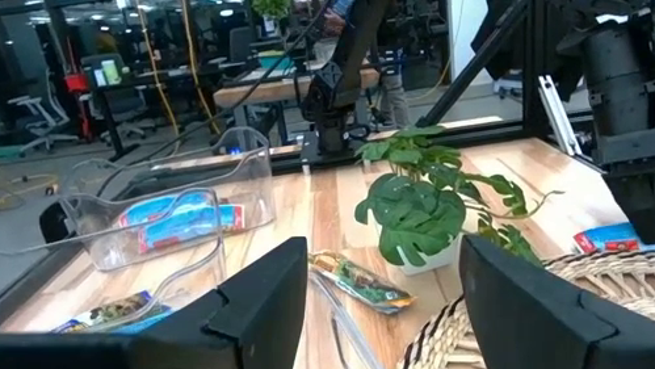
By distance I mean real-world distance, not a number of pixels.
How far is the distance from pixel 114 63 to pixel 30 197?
129.8 centimetres

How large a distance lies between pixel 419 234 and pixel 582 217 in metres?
0.246

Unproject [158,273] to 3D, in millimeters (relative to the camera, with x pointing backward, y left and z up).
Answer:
(-500, 195, -103)

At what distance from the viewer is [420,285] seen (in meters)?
0.403

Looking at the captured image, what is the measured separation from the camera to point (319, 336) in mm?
359

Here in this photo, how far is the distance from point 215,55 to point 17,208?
1958mm

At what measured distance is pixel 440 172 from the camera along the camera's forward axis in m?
0.368

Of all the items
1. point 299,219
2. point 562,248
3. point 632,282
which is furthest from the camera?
point 299,219

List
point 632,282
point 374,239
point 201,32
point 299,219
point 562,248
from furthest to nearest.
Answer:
point 201,32 → point 299,219 → point 374,239 → point 562,248 → point 632,282

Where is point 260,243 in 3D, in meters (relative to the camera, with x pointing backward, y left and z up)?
(-0.536, 0.083, -0.074)

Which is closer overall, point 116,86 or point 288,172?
point 288,172

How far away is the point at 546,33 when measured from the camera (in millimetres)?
688

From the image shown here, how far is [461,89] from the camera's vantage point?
74.7 cm

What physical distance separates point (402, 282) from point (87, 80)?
13.500 ft

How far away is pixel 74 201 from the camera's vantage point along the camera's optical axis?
56.5 centimetres

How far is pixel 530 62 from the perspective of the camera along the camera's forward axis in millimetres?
710

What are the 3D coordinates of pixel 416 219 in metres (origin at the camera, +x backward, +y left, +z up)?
(-0.358, -0.076, -0.030)

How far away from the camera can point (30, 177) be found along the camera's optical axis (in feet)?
12.100

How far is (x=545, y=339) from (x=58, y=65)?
15.969 feet

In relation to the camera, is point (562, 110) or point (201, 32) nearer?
point (562, 110)

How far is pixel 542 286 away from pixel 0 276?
63.4cm

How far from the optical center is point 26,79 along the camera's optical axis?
414.8cm

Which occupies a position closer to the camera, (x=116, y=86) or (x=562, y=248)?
(x=562, y=248)
